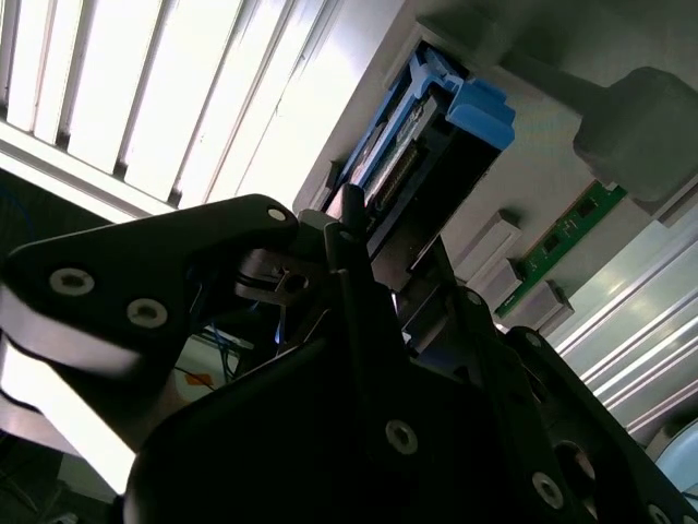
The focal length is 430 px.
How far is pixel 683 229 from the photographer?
28.2 cm

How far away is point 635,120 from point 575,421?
8.1cm

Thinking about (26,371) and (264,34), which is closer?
(26,371)

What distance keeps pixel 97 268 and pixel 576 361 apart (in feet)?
1.211

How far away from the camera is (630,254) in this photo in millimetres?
295

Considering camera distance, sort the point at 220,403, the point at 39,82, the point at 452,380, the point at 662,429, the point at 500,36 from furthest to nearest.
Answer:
1. the point at 662,429
2. the point at 39,82
3. the point at 500,36
4. the point at 452,380
5. the point at 220,403

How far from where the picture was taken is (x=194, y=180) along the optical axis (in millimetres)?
292

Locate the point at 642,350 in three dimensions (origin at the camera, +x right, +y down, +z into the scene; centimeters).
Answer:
(23.5, 7.3, 34.0)

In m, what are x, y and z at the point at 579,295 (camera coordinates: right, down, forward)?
(0.170, 0.026, 0.315)

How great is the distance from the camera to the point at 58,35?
0.815ft

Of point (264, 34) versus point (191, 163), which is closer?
point (264, 34)

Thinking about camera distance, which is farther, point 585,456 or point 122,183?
point 122,183

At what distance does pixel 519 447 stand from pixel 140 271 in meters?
0.074

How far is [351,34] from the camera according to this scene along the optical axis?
9.34 inches

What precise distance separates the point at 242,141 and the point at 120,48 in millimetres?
85

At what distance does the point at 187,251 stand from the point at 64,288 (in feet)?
0.079

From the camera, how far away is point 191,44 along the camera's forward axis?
0.808 feet

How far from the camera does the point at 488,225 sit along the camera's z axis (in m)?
0.280

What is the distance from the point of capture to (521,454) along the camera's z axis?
73mm

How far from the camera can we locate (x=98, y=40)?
0.816 ft

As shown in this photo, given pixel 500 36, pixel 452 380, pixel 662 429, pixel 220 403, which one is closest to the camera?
pixel 220 403

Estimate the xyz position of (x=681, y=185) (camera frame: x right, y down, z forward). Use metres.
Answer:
(0.095, -0.021, 0.122)

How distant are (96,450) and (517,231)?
0.258 meters
